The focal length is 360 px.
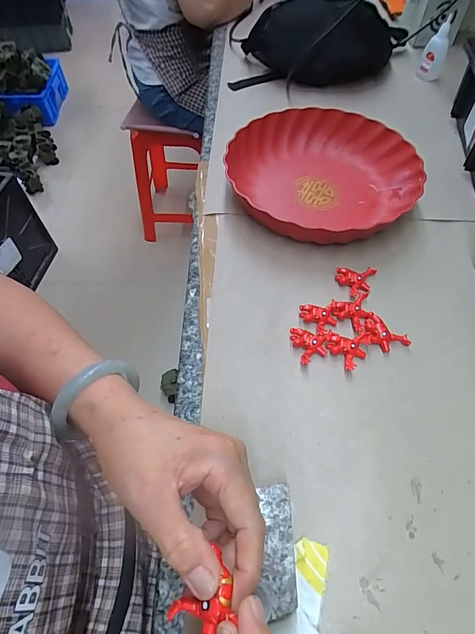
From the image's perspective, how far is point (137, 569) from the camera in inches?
11.86

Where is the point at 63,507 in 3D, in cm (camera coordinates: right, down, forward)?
(-11.2, 12.4, 22.9)

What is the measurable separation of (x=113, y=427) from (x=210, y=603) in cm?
10.6

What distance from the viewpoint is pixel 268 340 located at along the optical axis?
14.59 inches

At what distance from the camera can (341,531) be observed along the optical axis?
0.884 ft

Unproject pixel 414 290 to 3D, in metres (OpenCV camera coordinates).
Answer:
(0.207, -0.031, 0.410)

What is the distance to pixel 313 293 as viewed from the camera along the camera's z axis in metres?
0.402

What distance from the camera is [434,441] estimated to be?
30.6 cm

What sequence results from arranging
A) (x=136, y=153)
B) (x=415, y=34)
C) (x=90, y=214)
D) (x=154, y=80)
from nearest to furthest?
1. (x=415, y=34)
2. (x=154, y=80)
3. (x=136, y=153)
4. (x=90, y=214)

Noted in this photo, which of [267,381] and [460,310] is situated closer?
[267,381]

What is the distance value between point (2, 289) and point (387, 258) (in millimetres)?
409

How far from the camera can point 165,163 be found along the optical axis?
160.5 cm

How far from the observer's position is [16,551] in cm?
19.2

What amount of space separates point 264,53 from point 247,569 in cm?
84.9

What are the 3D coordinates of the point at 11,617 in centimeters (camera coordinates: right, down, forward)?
(-11.7, 15.7, 18.3)

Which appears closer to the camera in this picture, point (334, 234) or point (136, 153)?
point (334, 234)

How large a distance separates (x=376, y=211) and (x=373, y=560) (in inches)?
15.59

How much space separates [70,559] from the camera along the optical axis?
0.230 meters

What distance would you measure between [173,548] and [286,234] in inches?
13.41

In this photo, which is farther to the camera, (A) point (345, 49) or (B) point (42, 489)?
(A) point (345, 49)

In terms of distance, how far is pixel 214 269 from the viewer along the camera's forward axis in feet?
1.384

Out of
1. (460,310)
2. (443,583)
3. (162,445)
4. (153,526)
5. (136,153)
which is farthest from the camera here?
(136,153)

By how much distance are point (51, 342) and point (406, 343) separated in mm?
327
